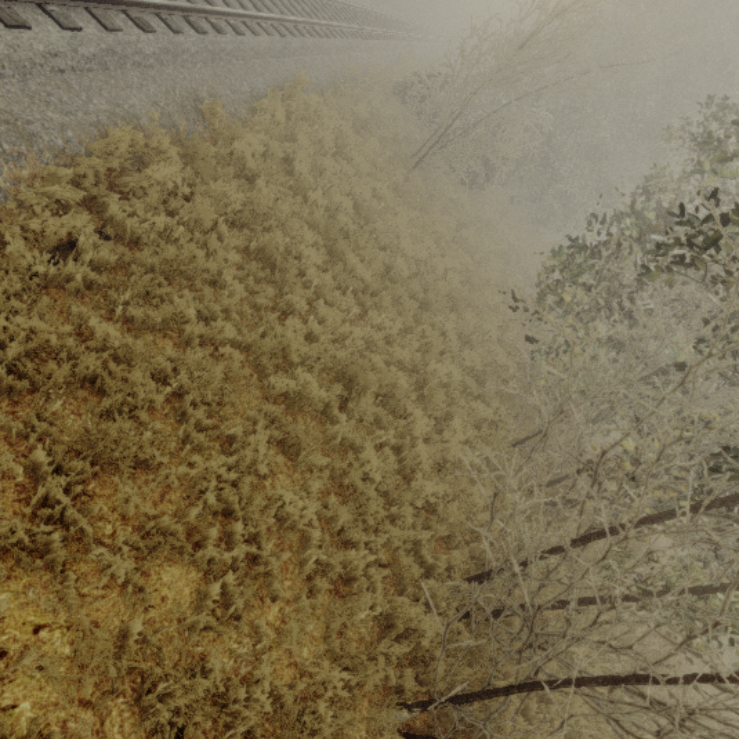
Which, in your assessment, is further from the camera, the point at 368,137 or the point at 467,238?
the point at 467,238

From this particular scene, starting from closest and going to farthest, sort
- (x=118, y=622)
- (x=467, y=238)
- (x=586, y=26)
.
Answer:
1. (x=118, y=622)
2. (x=586, y=26)
3. (x=467, y=238)

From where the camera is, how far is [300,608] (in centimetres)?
498

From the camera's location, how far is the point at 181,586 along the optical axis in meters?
4.31

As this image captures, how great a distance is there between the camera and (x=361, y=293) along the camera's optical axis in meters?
9.62

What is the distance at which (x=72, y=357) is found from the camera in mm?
4713

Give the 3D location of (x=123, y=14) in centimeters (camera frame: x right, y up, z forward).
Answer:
(-443, 636, 825)

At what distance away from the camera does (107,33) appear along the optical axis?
7.55m

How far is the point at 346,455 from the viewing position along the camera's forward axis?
22.8 feet

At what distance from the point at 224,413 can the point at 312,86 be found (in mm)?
12952

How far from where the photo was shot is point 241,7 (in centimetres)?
1284

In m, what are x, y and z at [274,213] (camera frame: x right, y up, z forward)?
(-1.88, 3.05, 8.86)

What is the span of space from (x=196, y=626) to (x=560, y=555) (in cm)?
760

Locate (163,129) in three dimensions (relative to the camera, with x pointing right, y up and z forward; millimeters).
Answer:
(-3527, 4086, 7745)

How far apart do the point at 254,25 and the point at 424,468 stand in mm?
13169

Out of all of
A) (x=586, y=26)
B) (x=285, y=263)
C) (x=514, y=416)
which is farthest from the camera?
(x=586, y=26)

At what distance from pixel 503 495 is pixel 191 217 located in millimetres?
8061

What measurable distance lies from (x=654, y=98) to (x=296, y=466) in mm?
24687

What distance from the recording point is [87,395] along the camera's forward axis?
4.74m

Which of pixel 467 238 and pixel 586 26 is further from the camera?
pixel 467 238

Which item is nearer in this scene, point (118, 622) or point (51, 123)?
point (118, 622)

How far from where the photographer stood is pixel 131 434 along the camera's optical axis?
4.31 meters
